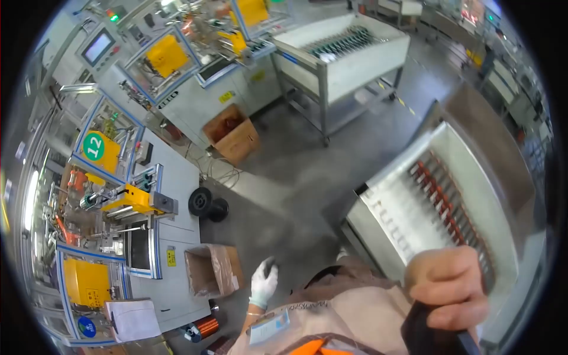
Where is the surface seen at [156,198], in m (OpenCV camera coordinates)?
(-0.449, 0.059, 0.542)

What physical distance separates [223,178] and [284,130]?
759 mm

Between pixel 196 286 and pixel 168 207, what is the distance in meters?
0.786

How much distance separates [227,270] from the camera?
1102 millimetres

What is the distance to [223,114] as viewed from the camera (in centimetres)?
158.8

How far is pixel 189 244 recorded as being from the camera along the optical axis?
1.166 metres

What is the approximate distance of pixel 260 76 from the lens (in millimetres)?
1607

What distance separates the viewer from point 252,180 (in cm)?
158.9

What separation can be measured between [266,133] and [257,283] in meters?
1.587

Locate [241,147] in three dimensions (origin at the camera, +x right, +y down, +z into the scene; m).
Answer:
(-0.369, -0.314, 1.621)

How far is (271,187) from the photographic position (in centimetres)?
149.3

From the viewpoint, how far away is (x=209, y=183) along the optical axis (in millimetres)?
1712

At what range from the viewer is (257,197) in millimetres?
1496

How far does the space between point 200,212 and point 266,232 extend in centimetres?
53.1

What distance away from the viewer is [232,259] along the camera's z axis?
47.85 inches

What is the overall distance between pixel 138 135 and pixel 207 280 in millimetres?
1109

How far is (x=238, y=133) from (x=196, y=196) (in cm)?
61.8

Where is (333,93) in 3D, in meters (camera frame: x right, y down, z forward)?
(0.340, -0.591, 1.069)
